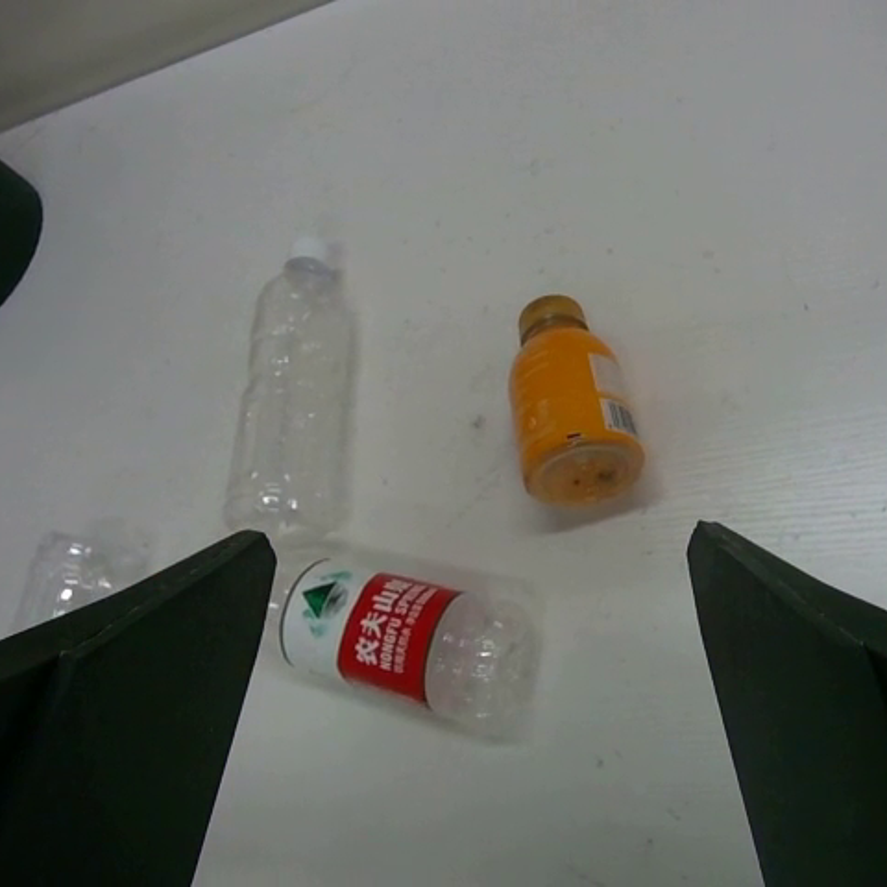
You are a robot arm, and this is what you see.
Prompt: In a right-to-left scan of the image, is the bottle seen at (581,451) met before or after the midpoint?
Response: before

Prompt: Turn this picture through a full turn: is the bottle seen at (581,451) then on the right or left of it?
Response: right

